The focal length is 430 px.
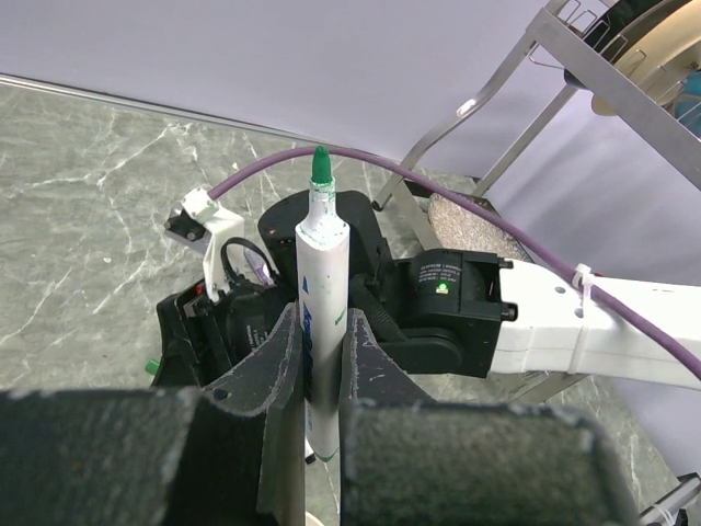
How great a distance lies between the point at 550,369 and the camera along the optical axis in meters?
0.275

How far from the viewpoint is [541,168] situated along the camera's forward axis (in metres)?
0.924

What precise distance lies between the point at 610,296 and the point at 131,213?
48.9cm

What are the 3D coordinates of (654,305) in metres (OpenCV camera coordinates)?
(0.183, 0.024, 0.254)

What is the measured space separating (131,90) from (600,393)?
0.901m

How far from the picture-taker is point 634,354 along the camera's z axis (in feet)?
0.838

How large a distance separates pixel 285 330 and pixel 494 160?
1.009 meters

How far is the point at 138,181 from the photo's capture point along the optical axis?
0.537m

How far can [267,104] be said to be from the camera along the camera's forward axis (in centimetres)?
73.0

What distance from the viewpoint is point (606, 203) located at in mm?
816

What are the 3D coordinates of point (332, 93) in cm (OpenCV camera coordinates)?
(-2.9, -30.3, 75.4)

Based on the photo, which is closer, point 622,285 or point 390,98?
point 622,285

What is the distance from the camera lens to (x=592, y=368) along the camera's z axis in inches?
10.58

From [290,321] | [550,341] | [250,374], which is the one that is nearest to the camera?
[250,374]

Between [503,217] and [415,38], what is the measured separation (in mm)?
467

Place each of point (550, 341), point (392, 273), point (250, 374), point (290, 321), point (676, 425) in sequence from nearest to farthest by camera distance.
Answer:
point (250, 374), point (290, 321), point (550, 341), point (392, 273), point (676, 425)

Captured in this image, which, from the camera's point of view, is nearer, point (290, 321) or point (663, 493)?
point (290, 321)

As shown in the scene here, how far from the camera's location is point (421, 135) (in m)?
0.905

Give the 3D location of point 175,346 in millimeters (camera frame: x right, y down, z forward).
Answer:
(-124, 58, 305)

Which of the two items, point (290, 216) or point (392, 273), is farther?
point (392, 273)

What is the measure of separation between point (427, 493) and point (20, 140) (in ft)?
2.046

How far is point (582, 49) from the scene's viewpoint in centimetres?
48.5

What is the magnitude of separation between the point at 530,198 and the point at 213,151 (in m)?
0.680
